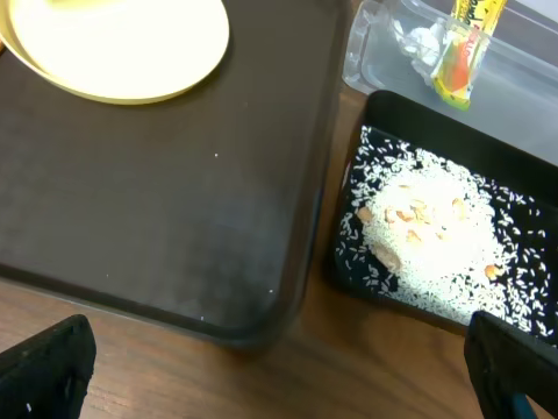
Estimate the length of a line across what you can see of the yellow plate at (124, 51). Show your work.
Actual size ~ 16.9 cm
Edge pixels: (12, 52), (224, 52)
Size in pixels = 224 - 12 = 212 px
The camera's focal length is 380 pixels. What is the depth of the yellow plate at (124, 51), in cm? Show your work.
Depth = focal length * actual size / size in pixels = 380 * 16.9 / 212 = 30.3 cm
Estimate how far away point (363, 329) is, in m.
0.285
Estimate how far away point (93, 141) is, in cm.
28.7
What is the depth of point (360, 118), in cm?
35.0
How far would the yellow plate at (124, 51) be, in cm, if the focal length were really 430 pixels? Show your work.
Depth = focal length * actual size / size in pixels = 430 * 16.9 / 212 = 34.3 cm
